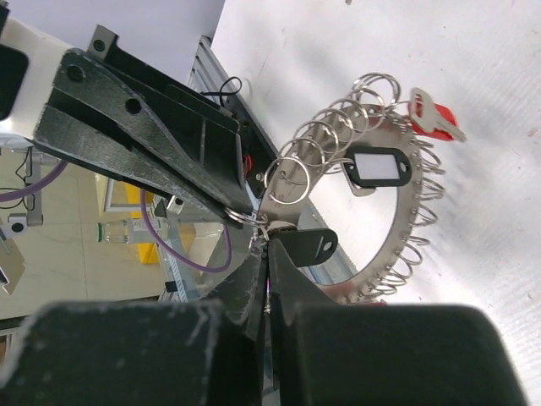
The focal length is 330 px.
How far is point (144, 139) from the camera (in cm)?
16.2
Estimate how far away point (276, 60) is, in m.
0.46
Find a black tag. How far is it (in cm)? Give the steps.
Position in the image: (380, 167)
Opposite edges: (377, 147), (377, 186)
Apparent span = 186 - 147 = 39 px
Actual span ≈ 2.0 cm
Distance from the camera = focal length × actual span / apparent span = 330 × 2.0 / 39 = 16.9 cm
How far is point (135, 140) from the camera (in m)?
0.17
